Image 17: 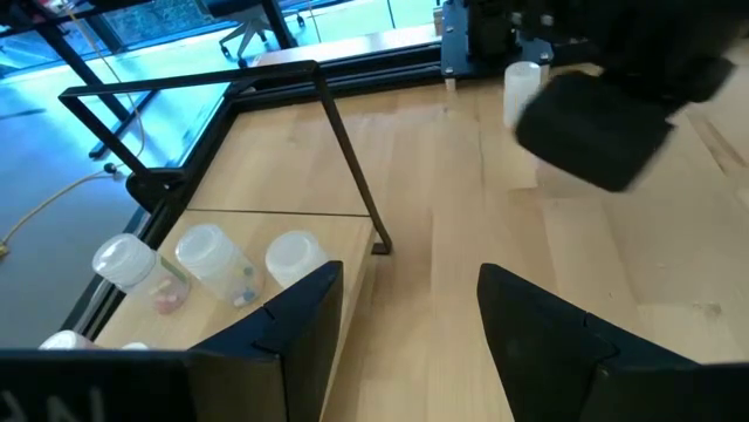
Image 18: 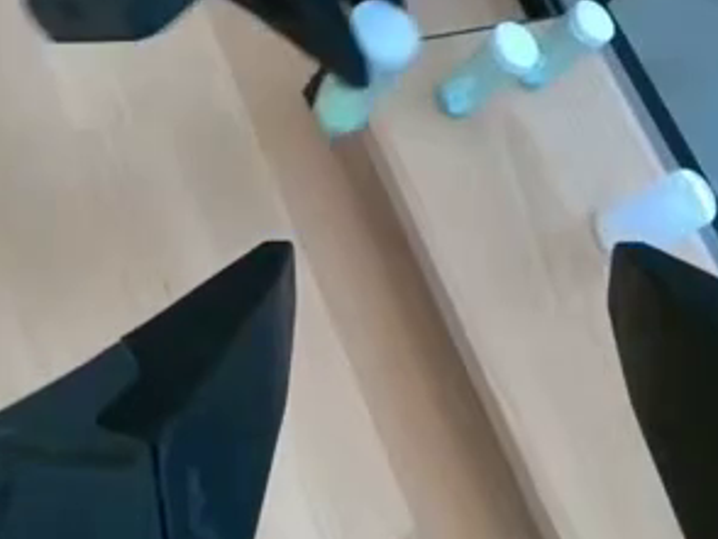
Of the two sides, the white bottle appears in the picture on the right.
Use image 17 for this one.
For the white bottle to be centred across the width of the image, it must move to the right.
